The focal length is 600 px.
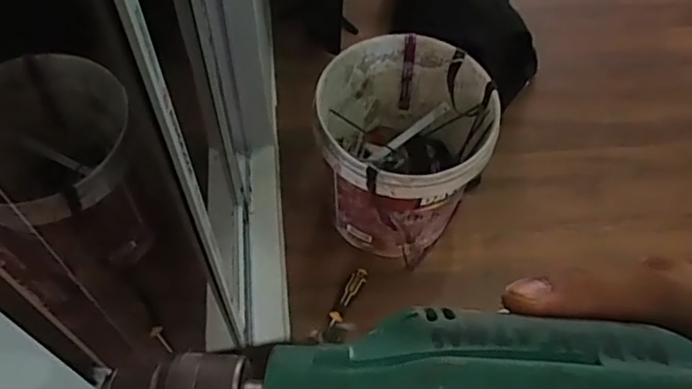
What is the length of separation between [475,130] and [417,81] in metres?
0.17

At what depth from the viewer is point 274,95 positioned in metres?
1.42

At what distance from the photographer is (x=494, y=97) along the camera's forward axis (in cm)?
102.1

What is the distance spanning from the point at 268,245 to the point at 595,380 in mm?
1042

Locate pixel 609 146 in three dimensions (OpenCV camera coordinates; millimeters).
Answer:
(627, -114, 1447)

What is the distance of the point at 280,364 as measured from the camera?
0.16m

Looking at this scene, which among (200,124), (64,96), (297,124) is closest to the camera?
(64,96)

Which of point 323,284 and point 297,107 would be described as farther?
point 297,107

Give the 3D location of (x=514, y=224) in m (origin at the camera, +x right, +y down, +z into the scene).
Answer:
(0.358, 0.063, 1.291)

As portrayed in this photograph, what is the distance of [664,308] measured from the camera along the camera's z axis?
0.602 feet

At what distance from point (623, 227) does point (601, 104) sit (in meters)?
0.39

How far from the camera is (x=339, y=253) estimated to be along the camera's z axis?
48.46 inches

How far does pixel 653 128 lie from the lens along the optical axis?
150.1 centimetres

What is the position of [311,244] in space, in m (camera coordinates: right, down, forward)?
(-0.070, 0.102, 1.228)

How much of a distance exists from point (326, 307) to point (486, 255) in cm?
35.6

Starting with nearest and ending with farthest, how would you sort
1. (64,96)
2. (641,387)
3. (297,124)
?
(641,387) < (64,96) < (297,124)

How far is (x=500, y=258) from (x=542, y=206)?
16.6cm

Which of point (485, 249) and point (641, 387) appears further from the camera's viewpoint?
point (485, 249)

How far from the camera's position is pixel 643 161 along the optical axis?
56.38 inches

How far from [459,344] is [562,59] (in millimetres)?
1561

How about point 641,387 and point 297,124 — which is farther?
point 297,124

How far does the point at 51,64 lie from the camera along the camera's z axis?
1.04 m

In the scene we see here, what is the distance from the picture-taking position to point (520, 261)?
1.25m
